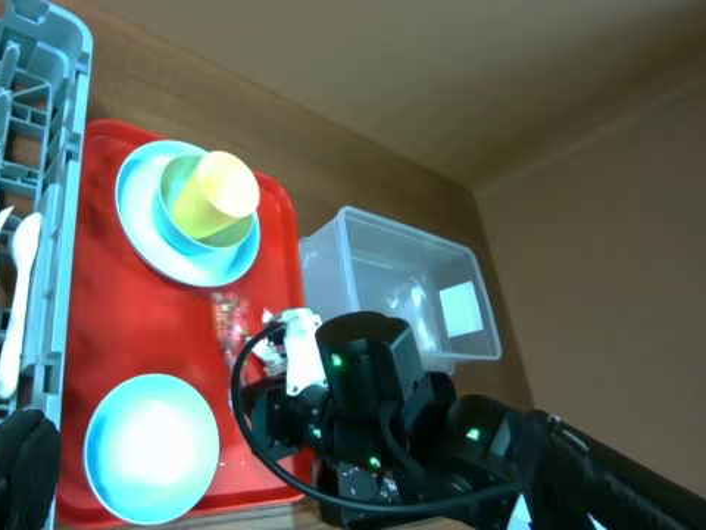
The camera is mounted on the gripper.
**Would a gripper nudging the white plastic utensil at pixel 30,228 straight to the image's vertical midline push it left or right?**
Right

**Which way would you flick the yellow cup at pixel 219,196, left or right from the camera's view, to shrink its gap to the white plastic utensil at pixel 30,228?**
Left

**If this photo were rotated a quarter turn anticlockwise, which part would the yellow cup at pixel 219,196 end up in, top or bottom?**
Bottom

